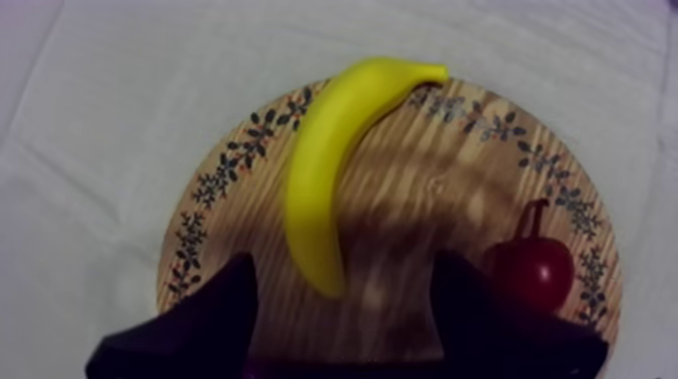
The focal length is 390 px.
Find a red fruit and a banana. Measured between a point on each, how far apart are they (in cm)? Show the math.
Red fruit: at (536, 272), depth ≈ 19.5 cm
Banana: at (323, 181), depth ≈ 22.3 cm
Gap across the image ≈ 12.9 cm
Depth gap = 22.3 - 19.5 = 2.8 cm
Total distance = √(gap across the image² + depth gap²) = √(12.9² + 2.8²) = 13.2 cm
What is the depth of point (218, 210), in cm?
25.5
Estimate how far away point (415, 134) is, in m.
0.24
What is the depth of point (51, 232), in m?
0.30
